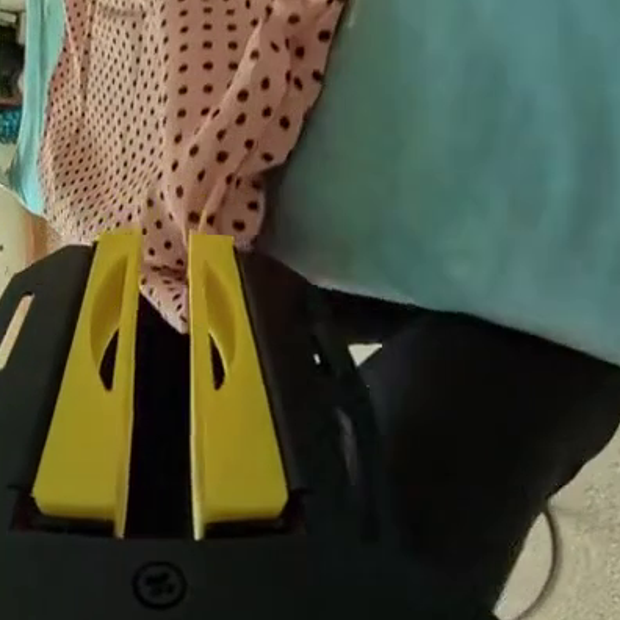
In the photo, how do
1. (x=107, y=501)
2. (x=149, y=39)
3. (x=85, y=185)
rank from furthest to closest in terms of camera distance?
(x=85, y=185) → (x=149, y=39) → (x=107, y=501)

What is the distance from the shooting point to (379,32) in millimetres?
201

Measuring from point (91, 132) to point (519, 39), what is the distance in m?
0.48

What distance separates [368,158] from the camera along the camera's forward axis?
22.2 cm

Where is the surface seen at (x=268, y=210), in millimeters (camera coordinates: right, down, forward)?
(-25, -63, 275)

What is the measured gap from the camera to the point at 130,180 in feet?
1.23

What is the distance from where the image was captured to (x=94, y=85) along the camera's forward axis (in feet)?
1.47

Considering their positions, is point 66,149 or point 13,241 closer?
point 66,149

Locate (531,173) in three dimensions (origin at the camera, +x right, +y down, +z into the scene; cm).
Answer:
(9.2, -5.0, 16.6)

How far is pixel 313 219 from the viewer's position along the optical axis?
0.833ft

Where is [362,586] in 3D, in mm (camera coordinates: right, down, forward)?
(9, 36, 54)

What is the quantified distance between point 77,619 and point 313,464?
0.04 m

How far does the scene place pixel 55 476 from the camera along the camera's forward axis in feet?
0.19

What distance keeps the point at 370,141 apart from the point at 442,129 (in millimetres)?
41

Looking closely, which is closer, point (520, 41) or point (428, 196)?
point (520, 41)

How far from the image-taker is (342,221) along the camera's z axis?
241 mm

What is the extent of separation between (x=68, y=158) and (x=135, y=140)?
17.9 cm

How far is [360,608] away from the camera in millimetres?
52

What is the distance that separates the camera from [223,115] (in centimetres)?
22.3

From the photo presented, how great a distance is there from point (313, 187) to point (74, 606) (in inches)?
9.22

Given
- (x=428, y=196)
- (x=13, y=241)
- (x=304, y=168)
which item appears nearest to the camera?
(x=428, y=196)

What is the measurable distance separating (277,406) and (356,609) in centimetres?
3.7

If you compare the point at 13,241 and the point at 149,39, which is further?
the point at 13,241
